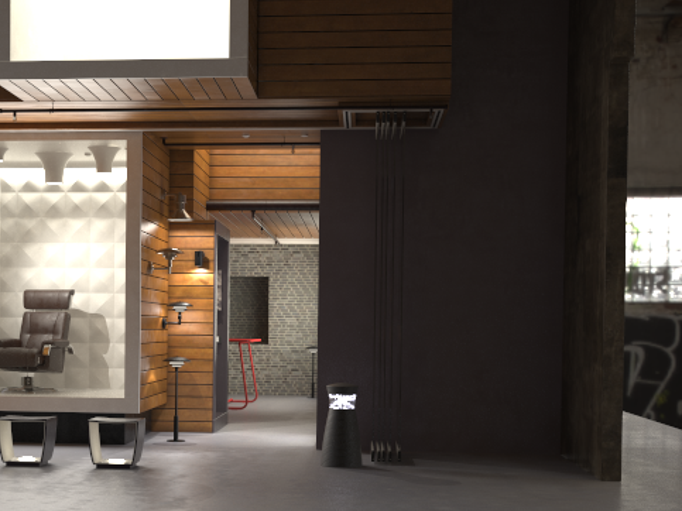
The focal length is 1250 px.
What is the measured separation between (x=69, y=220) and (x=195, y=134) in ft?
6.50

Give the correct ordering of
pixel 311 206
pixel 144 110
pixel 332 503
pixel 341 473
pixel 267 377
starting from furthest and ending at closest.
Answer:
pixel 267 377 → pixel 311 206 → pixel 144 110 → pixel 341 473 → pixel 332 503

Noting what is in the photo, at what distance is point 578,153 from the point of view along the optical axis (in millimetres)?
11243

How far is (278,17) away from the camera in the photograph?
10.6m

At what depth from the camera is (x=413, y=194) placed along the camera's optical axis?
1192 cm

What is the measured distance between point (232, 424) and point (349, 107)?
5.35 metres

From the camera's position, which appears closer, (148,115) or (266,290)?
(148,115)

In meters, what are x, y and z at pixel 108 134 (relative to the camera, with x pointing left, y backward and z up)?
(2.21, -11.86, 1.15)

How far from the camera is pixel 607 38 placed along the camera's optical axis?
32.9ft

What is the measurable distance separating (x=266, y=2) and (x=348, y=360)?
3400 millimetres

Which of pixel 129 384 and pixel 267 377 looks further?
pixel 267 377

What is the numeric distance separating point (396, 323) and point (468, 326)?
667 millimetres

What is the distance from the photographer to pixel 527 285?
38.9ft

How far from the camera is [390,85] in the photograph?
34.7ft

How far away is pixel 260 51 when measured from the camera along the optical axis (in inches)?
417

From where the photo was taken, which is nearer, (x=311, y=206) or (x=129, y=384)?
(x=129, y=384)

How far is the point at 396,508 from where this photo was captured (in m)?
8.00

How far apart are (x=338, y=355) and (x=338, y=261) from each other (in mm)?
880

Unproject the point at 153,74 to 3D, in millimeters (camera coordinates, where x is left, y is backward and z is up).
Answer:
(1445, -9661, 1391)

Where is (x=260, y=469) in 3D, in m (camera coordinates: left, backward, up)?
(0.65, -10.06, -1.74)

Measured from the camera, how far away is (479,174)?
11.9 m

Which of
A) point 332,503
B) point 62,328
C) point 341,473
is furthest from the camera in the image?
point 62,328

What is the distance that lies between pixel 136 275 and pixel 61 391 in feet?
5.79
